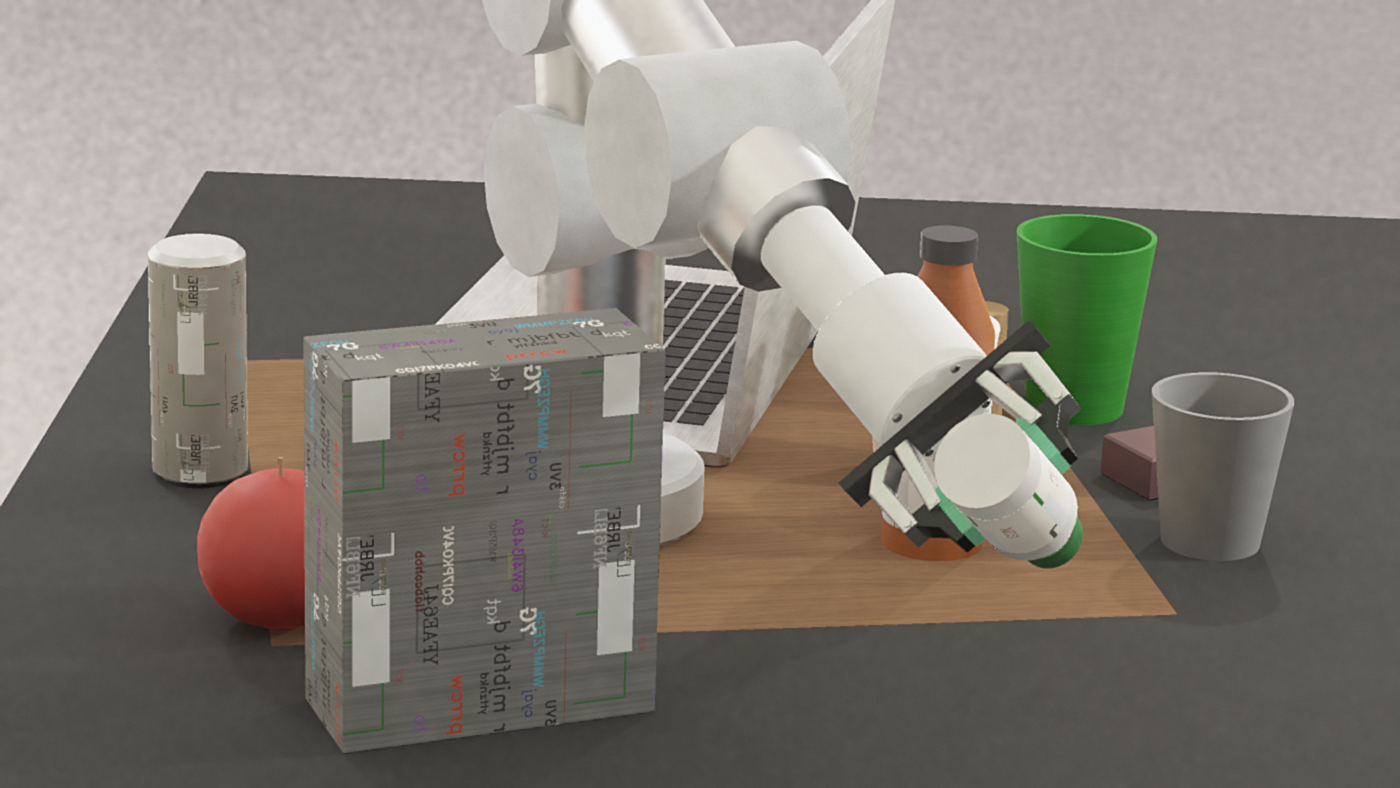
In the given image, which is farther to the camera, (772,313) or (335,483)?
(772,313)

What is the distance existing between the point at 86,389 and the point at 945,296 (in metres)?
0.560

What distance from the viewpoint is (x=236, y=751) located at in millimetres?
1636

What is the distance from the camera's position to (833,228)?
1.632 metres

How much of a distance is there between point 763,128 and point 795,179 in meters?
0.037

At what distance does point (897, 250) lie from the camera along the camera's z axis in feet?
7.948

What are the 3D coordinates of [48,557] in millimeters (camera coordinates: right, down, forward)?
(-343, 86, 1852)

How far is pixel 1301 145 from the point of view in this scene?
17.195 ft

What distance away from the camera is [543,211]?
182.5 centimetres

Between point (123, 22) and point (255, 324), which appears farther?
point (123, 22)

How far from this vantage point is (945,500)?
61.24 inches

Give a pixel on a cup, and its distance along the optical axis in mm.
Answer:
(1085, 305), 2063 mm

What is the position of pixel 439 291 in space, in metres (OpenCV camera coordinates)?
(-0.171, -0.067, 2.303)

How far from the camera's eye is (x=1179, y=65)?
5.686 metres

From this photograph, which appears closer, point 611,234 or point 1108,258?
point 611,234

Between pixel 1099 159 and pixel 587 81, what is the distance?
3.375m

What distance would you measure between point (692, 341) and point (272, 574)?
0.511m

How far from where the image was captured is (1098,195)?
495.1cm
